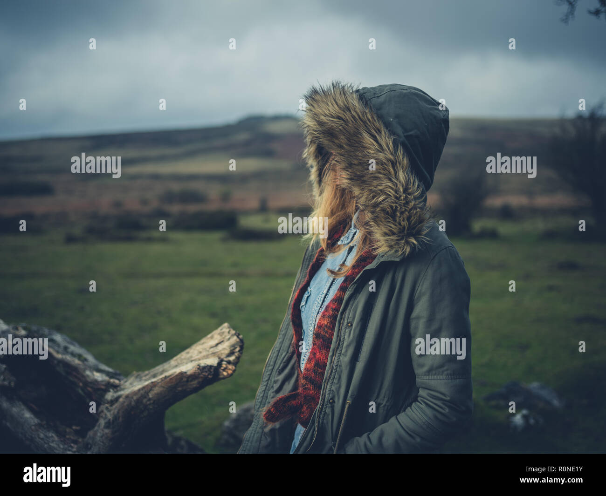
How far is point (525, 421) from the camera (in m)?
4.531
